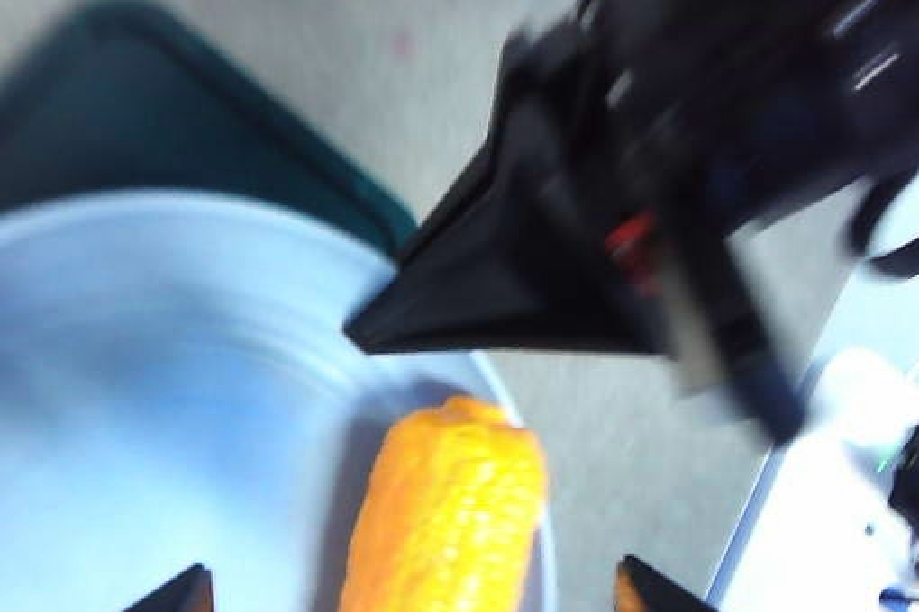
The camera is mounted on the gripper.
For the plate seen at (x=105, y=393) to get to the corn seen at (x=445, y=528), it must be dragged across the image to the right.
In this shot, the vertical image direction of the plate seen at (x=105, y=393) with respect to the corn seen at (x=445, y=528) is up.
